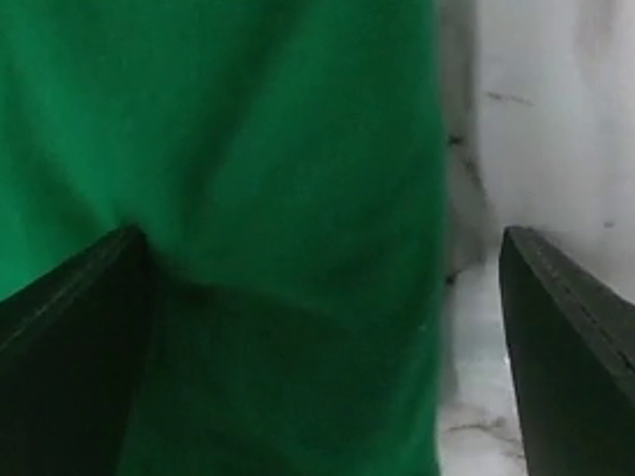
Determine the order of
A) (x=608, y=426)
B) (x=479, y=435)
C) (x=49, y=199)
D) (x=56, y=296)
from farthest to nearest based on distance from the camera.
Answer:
(x=479, y=435) → (x=49, y=199) → (x=56, y=296) → (x=608, y=426)

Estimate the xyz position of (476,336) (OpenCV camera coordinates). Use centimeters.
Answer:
(2.8, 1.7, 16.3)

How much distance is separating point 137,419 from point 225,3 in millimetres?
69

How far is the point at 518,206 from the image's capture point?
5.89 inches

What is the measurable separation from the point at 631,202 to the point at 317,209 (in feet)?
0.170

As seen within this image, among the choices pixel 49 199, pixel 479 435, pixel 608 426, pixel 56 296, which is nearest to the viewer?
pixel 608 426

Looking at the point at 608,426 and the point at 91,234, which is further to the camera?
the point at 91,234

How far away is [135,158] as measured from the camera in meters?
0.131

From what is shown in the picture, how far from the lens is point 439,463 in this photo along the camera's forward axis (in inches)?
6.94

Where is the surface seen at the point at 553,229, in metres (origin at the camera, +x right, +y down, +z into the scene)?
(0.039, -0.001, 0.150)

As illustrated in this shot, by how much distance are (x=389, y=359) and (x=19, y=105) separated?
6.8 centimetres

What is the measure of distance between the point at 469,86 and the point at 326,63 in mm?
31

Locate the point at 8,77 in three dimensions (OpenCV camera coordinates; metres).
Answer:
(-0.044, -0.023, 0.128)

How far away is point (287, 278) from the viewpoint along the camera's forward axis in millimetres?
139

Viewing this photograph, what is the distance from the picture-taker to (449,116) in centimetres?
14.6

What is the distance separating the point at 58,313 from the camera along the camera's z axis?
0.106 m

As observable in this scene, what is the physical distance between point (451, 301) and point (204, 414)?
46 millimetres

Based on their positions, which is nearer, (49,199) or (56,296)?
(56,296)

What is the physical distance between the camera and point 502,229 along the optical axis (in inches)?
5.99

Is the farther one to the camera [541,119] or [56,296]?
[541,119]

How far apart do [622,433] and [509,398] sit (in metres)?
0.087

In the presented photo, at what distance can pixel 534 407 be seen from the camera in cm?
12.2

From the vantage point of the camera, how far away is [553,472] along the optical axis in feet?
0.365
